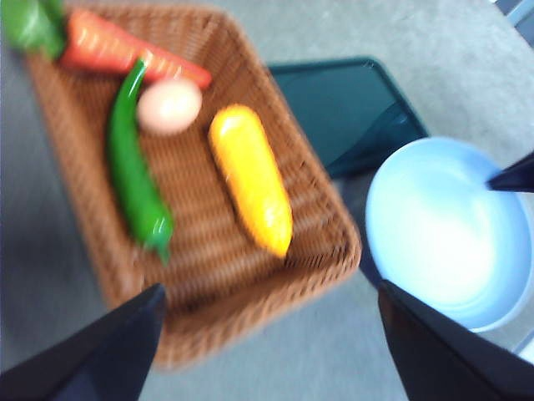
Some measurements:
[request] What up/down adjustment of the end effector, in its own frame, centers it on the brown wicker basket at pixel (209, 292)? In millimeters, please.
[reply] 104 mm down.
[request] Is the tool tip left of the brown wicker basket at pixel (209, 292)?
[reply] No.
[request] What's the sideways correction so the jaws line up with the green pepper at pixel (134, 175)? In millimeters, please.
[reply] 107 mm to the left.
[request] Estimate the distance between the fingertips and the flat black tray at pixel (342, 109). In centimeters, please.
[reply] ~40.6 cm.
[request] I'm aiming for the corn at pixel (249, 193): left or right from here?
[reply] Left.
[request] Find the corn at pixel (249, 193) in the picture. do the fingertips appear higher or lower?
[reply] Lower.
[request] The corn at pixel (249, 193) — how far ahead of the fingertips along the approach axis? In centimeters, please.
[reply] ~19.4 cm.
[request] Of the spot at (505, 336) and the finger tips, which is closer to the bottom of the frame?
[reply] The spot at (505, 336).
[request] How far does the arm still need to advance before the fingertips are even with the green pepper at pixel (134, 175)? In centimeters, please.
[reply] ~17.3 cm.
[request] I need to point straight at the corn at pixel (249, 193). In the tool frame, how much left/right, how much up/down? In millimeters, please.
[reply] 21 mm to the left, then 34 mm down.
